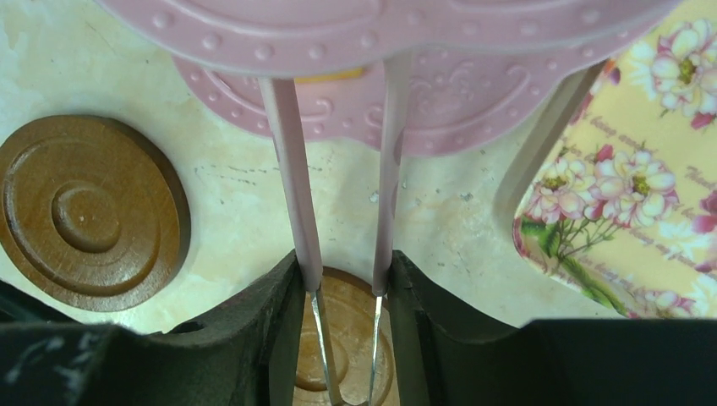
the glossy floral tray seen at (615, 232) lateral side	Right.
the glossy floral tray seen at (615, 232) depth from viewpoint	176 millimetres.
